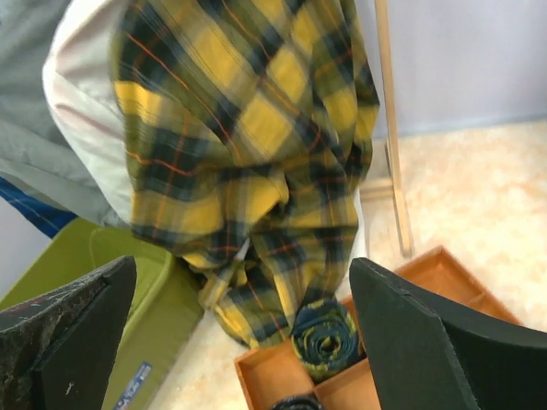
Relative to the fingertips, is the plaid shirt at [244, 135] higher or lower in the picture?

higher

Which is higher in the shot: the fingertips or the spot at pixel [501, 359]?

the fingertips

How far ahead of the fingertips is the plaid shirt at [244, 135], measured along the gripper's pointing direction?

8.7 in

